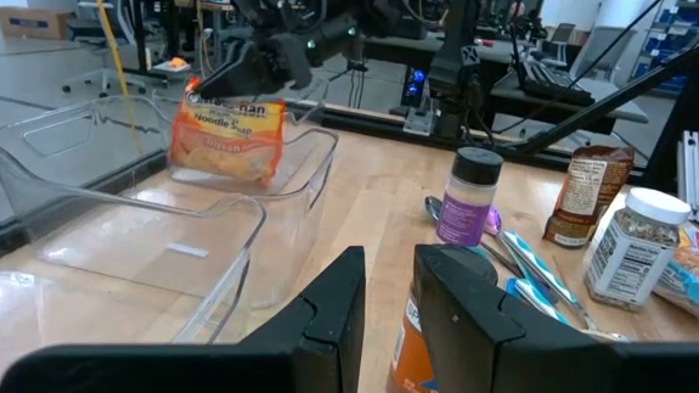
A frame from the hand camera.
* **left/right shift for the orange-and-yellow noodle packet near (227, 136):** left 0.144 metres
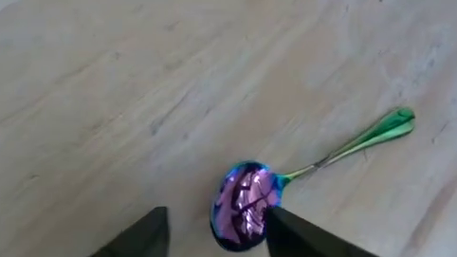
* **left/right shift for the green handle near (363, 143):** right 0.074 metres
